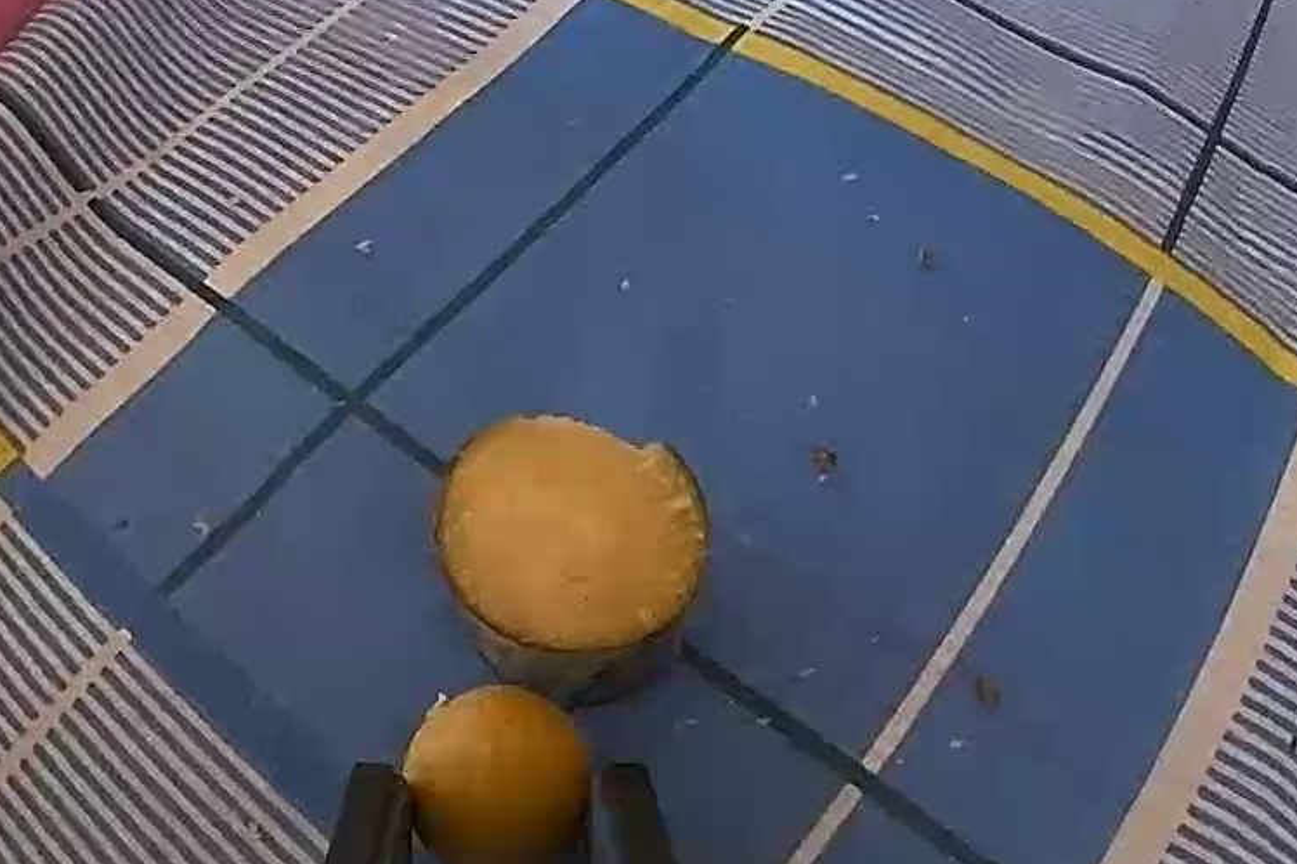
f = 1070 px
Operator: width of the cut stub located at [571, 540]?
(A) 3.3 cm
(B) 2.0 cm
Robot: (A)
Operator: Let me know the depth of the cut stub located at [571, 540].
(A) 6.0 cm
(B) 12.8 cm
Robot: (B)
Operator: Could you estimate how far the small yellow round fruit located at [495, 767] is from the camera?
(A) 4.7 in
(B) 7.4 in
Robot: (A)
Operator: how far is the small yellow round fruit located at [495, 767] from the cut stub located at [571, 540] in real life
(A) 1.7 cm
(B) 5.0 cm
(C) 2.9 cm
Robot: (C)
